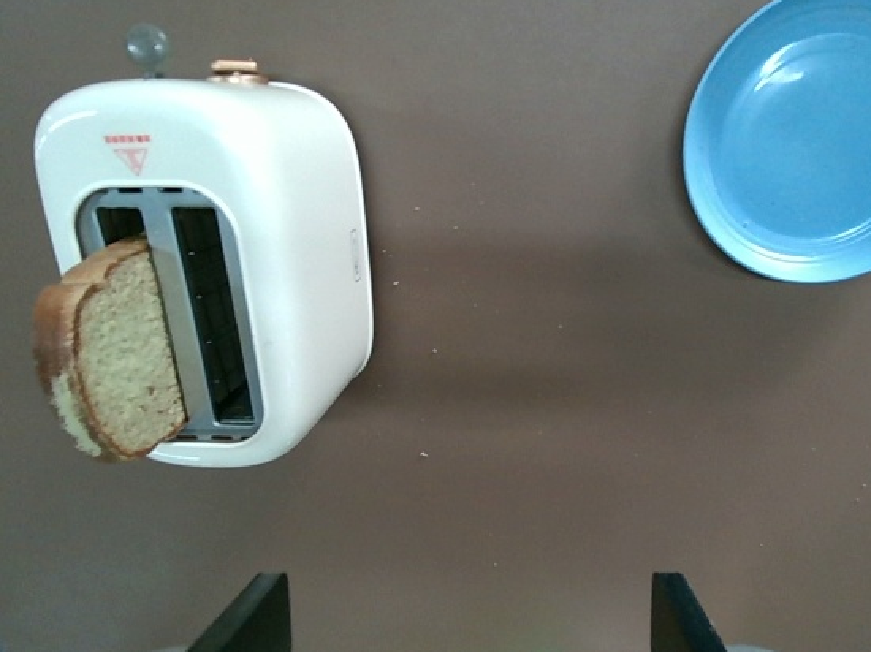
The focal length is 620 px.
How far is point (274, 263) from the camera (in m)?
0.33
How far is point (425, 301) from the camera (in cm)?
50.0
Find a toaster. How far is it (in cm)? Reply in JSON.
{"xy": [230, 165], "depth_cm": 30.9}
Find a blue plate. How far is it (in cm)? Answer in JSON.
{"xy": [840, 116], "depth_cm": 42.6}
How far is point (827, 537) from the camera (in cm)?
56.0
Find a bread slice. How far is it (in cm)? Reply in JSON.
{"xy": [103, 347], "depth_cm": 30.0}
